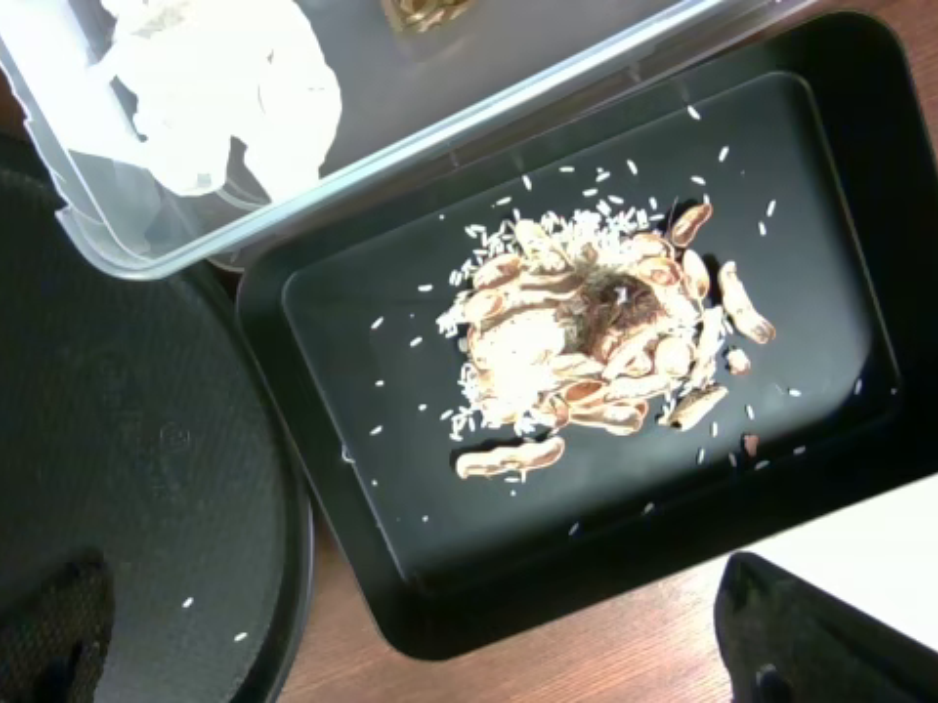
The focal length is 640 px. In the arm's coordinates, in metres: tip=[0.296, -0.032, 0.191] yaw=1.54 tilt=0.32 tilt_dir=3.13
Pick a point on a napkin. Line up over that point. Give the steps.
Napkin: at (213, 88)
Spot straight below the gripper: (415, 379)
Offset right in the picture ~ -0.080 m
Offset up in the picture ~ 0.121 m
Picture right, in the arm's axes = (cos(yaw), sin(yaw)) = (cos(1.54), sin(1.54)) = (0.031, 1.000)
Picture up, in the arm's axes = (-sin(yaw), cos(yaw)) = (-1.000, 0.031)
Move = offset right * picture right + offset up * picture up = -0.080 * (0.031, 1.000) + 0.121 * (-1.000, 0.031) = (-0.123, -0.076) m
Target = tip + move = (0.296, -0.032) + (-0.123, -0.076) = (0.173, -0.108) m
Distance to move = sqrt((-0.123)**2 + (-0.076)**2) = 0.145 m
Lined up before the move (within 0.02 m)? 0.145 >= 0.02, so no
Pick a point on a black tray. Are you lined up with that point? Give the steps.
Black tray: at (886, 233)
Spot straight below the gripper: (415, 379)
Offset right in the picture ~ 0.204 m
Offset up in the picture ~ 0.067 m
Picture right, in the arm's axes = (cos(yaw), sin(yaw)) = (cos(1.54), sin(1.54)) = (0.031, 1.000)
Picture up, in the arm's axes = (-sin(yaw), cos(yaw)) = (-1.000, 0.031)
Move = offset right * picture right + offset up * picture up = 0.204 * (0.031, 1.000) + 0.067 * (-1.000, 0.031) = (-0.061, 0.206) m
Target = tip + move = (0.296, -0.032) + (-0.061, 0.206) = (0.235, 0.174) m
Distance to move = sqrt((-0.061)**2 + 0.206**2) = 0.215 m
Lined up (within 0.02 m)? 0.215 >= 0.02, so no
